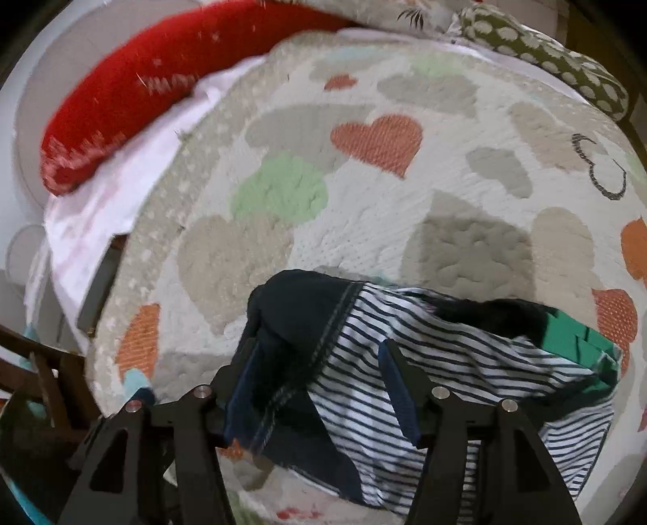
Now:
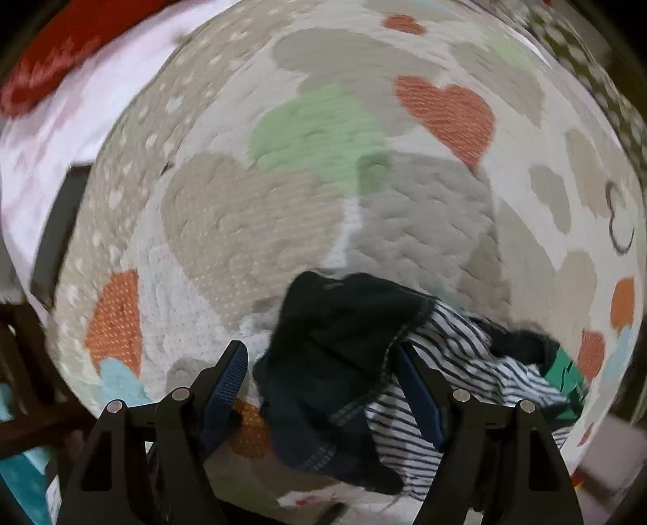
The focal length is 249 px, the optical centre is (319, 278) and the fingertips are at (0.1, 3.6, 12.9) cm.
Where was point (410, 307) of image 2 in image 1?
[337, 289]
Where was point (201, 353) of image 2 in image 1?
[196, 355]
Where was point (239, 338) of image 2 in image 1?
[222, 340]
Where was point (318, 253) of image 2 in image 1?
[276, 269]
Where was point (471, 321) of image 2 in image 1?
[407, 295]
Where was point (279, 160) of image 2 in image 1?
[249, 211]
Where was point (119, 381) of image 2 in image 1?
[137, 387]
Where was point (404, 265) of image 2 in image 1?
[344, 266]
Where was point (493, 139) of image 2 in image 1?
[422, 145]
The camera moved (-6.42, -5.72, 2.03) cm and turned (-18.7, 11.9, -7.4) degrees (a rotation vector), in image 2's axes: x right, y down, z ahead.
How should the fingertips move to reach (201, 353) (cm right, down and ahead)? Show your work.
Same point in image 1: (196, 355)
Lens distortion: large, but it mostly cancels out here
Without the rotation = (196, 355) rotated by (18.7, -11.9, 7.4) degrees = (125, 255)
Parallax in y = 255 − 353 = -98 px
Pixels from centre = 255 − 278 = -23 px
Depth = (focal length × move down − pixels from centre × move ahead) ÷ parallax = (249 × (-5.72) − (-23) × 2.03) ÷ (-98) = (-1424.28 − (-46.69)) ÷ (-98) = -1377.59 ÷ (-98) = 14.1 cm
Right of the camera ≈ -7.6 cm
Down from the camera ≈ 4.7 cm
Offset = (right, down, depth) − fingertips = (-7.6, 4.7, 14.1) − (0.1, 3.6, 12.9) = (-7.7, 1.1, 1.2) cm
Would closing now pinch that exact spot? no
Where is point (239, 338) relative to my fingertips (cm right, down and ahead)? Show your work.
Same point in image 1: (222, 340)
Lens distortion: small
Without the rotation = (222, 340) rotated by (18.7, -11.9, 7.4) degrees = (156, 242)
Parallax in y = 242 − 338 = -96 px
Pixels from centre = 242 − 278 = -36 px
Depth = (focal length × move down − pixels from centre × move ahead) ÷ parallax = (249 × (-5.72) − (-36) × 2.03) ÷ (-96) = (-1424.28 − (-73.08)) ÷ (-96) = -1351.2 ÷ (-96) = 14.1 cm
Right of the camera ≈ -4.8 cm
Down from the camera ≈ 3.6 cm
Offset = (right, down, depth) − fingertips = (-4.8, 3.6, 14.1) − (0.1, 3.6, 12.9) = (-4.9, 0.0, 1.2) cm
Would closing now pinch that exact spot? maybe
